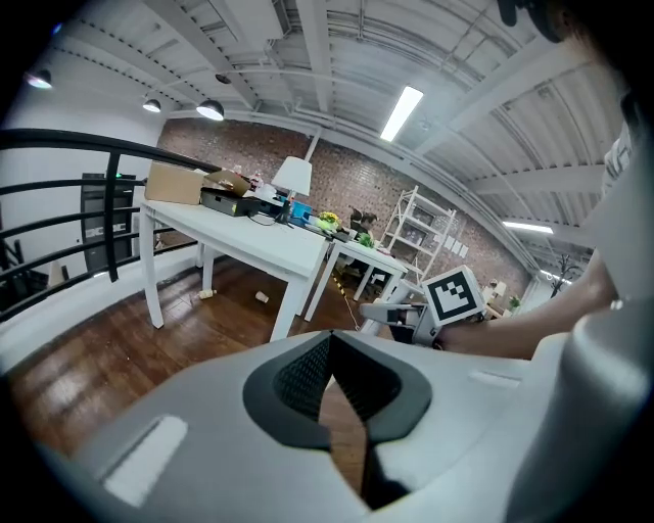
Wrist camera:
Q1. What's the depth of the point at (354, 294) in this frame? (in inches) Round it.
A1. 85 inches.

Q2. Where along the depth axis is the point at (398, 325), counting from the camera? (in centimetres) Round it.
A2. 22 centimetres.

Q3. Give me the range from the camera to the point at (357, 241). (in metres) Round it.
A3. 1.59 metres.

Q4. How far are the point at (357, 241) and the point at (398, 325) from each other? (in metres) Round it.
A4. 1.41 metres.

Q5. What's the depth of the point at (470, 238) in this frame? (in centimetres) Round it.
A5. 323 centimetres.

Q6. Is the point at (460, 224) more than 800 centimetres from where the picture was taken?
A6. No.

